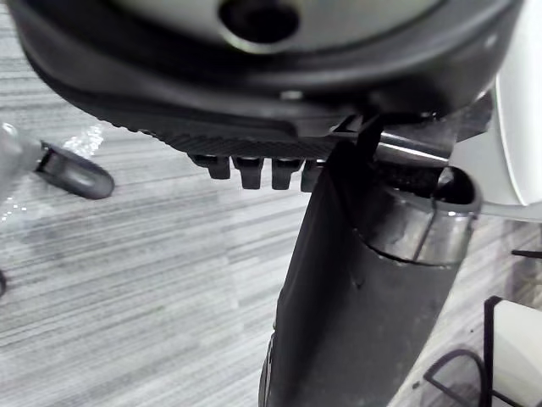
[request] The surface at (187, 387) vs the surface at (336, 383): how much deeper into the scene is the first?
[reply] ~599 mm
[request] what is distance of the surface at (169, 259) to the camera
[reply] ~628 mm
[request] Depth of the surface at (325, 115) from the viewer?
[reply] ~53 mm
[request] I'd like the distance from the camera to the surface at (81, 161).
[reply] ~573 mm
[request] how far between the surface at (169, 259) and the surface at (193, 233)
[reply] ~87 mm
